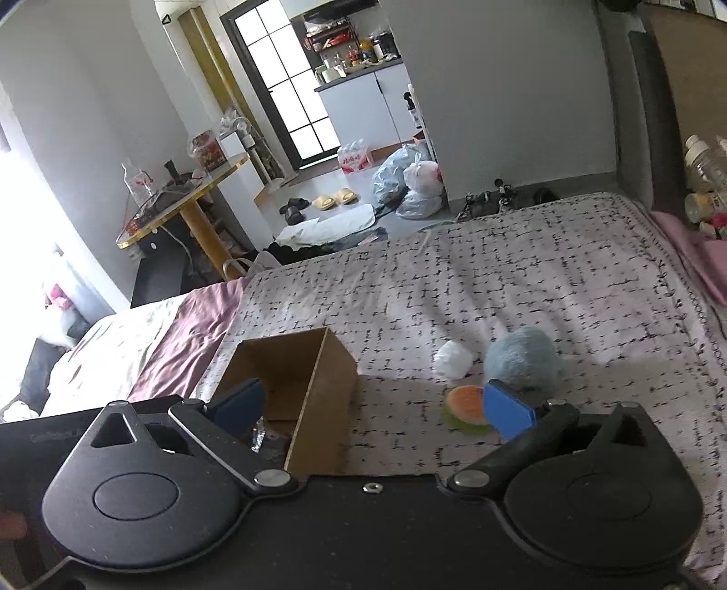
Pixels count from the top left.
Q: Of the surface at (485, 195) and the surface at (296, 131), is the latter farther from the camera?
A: Yes
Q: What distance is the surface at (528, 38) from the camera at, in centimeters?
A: 92.5 cm
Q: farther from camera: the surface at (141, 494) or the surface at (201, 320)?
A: The surface at (201, 320)
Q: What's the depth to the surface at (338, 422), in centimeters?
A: 34.3 cm
